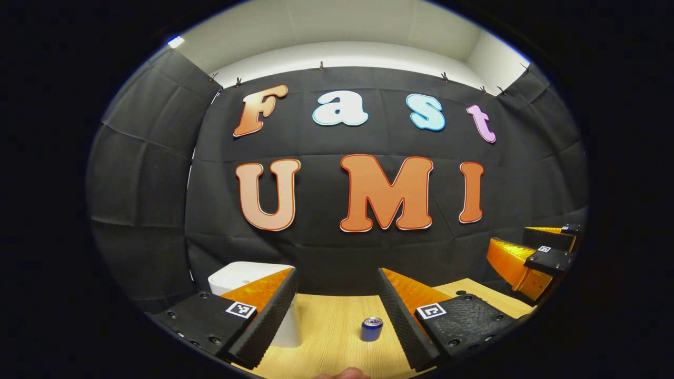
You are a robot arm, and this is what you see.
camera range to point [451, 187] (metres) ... 0.615
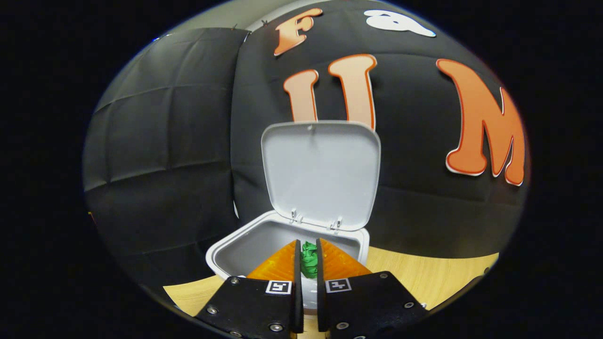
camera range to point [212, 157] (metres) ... 0.542
